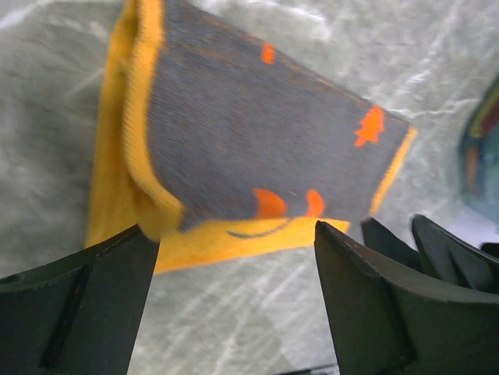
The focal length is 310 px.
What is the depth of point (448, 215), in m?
0.613
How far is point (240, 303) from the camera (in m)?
0.281
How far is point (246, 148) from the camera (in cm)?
17.6
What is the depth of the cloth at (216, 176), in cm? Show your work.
Real size ~ 15.0 cm
Edges: (169, 269), (279, 52)
Size in the image = sqrt((279 - 169)**2 + (269 - 52)**2) = 243 px
Depth = focal length * real size / size in the image = 310 * 15.0 / 243 = 19.1 cm
